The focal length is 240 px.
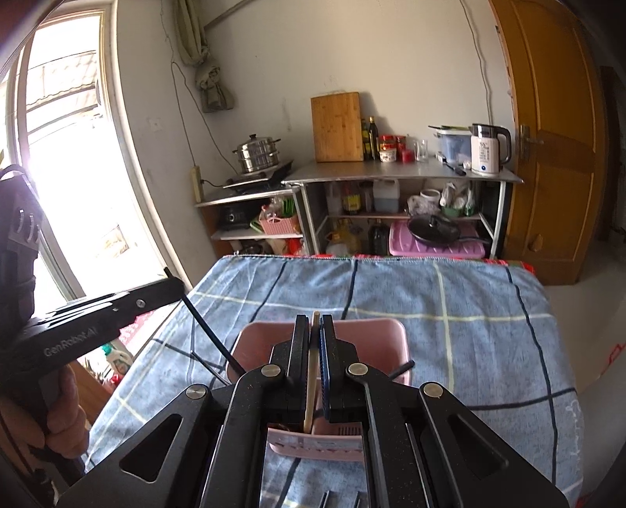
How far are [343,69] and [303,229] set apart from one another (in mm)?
1034

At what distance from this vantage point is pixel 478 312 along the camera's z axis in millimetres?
322

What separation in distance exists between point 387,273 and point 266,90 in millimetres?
1513

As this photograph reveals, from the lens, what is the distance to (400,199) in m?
1.389

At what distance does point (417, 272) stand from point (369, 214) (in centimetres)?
106.7

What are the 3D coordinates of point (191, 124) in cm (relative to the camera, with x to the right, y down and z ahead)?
(-77.7, -89.6, 123.4)

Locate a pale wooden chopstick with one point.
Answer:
(311, 375)

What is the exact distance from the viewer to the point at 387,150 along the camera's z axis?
3.945ft

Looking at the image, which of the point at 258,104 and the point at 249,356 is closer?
the point at 249,356

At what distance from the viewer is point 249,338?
21.6 centimetres

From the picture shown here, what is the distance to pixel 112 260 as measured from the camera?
2904 mm

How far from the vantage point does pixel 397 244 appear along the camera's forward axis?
4.076 ft

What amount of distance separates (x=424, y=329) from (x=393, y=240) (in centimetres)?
101.3

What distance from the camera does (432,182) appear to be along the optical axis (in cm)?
130.7

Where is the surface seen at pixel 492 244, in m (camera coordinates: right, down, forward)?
(0.942, -0.093, 0.989)

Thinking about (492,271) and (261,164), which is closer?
(492,271)

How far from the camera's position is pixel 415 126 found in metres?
1.163

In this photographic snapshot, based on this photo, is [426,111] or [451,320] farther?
[426,111]
